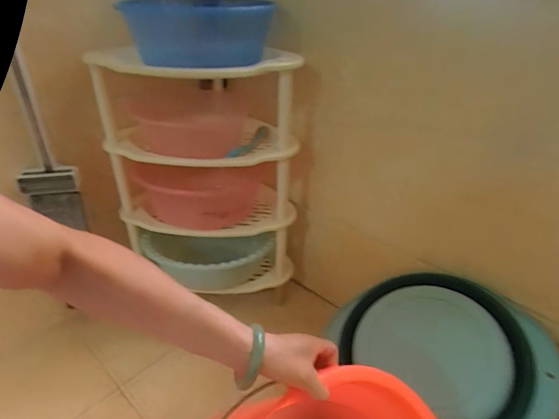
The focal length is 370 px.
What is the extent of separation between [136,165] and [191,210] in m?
0.16

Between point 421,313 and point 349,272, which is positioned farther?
point 349,272

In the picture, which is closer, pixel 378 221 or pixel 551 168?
pixel 551 168

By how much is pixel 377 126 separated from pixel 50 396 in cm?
95.8

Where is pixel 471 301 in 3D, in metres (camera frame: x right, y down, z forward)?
(0.378, 0.182, 0.736)

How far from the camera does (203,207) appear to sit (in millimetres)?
882

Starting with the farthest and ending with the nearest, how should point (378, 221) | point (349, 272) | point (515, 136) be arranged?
point (349, 272) → point (378, 221) → point (515, 136)

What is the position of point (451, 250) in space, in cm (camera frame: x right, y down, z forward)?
(38.2, 9.1, 83.3)

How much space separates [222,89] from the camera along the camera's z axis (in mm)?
1041

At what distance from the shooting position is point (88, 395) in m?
0.88

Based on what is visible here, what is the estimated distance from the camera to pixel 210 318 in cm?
38.5

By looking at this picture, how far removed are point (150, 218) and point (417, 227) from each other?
0.66 meters

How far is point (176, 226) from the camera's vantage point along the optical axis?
962mm

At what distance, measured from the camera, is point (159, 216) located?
98.1 centimetres

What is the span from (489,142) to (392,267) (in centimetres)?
46.4

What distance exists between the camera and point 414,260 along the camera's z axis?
0.91m

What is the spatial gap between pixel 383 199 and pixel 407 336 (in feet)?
1.05

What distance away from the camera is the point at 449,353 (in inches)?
27.07

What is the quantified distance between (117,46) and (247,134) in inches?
14.83

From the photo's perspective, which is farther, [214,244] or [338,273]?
[214,244]

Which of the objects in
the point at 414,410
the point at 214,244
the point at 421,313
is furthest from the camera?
the point at 214,244

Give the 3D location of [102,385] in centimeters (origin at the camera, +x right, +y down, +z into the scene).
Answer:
(-42.4, 42.2, 89.7)

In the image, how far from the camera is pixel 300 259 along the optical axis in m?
1.19
